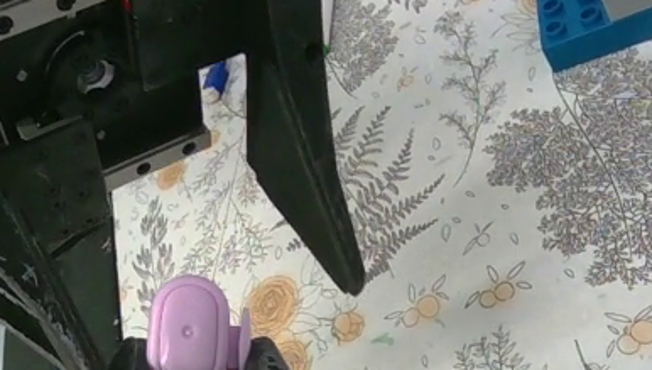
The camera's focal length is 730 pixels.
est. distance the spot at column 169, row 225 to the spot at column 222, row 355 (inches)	16.0
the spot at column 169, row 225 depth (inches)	20.3
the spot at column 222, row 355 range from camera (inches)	4.8
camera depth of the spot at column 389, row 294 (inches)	14.9
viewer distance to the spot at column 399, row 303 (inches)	14.7
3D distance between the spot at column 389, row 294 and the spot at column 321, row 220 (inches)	5.7
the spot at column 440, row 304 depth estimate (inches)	14.2
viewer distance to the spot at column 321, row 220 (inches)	9.7
